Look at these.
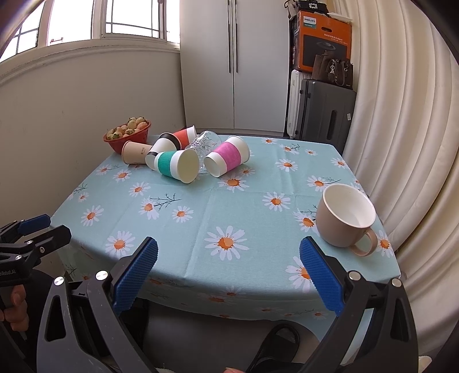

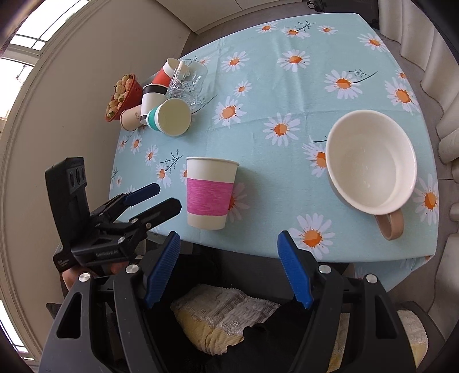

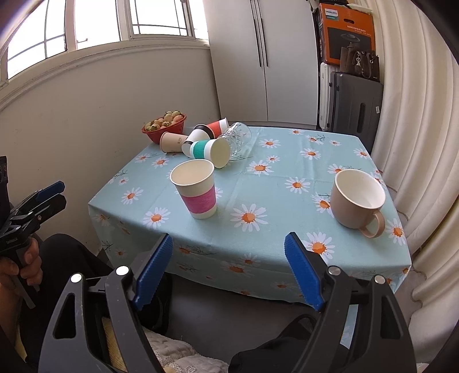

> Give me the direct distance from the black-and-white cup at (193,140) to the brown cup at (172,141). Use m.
around 0.085 m
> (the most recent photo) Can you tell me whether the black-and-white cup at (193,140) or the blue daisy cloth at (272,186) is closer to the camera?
the blue daisy cloth
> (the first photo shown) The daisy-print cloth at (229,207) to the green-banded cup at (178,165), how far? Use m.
around 0.134 m
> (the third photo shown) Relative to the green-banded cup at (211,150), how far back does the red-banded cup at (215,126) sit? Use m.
around 0.125 m
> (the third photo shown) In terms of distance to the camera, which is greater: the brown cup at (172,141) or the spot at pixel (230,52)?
the spot at pixel (230,52)
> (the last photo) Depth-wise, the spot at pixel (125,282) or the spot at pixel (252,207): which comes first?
the spot at pixel (125,282)
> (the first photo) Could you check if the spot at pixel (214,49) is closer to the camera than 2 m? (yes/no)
yes
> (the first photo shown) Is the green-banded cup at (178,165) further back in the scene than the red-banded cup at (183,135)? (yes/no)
no
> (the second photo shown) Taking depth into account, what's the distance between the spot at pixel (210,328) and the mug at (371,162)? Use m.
around 0.470 m
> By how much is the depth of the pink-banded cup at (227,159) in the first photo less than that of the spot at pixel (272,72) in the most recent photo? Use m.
0.932 m
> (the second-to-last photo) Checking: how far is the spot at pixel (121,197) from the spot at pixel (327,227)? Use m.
around 0.286 m
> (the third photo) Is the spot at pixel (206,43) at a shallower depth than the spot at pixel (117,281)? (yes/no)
no
